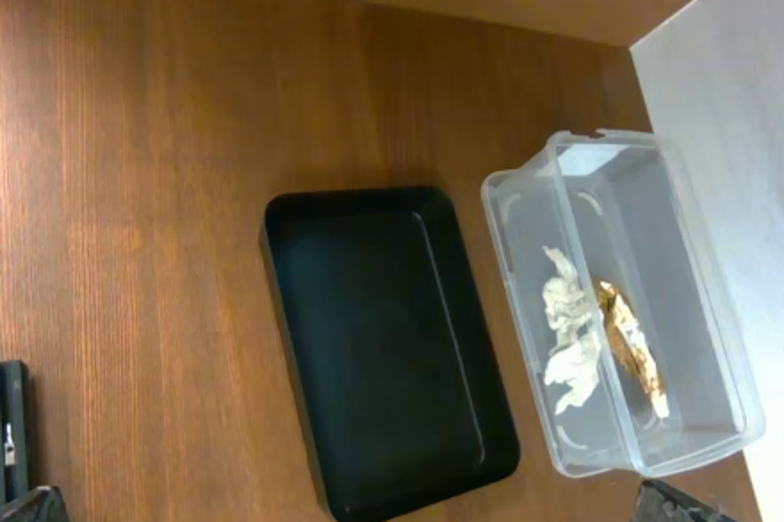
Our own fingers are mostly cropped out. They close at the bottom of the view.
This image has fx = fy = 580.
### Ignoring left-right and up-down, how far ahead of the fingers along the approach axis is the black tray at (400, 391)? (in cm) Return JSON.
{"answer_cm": 36.6}

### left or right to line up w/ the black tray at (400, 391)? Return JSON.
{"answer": "right"}

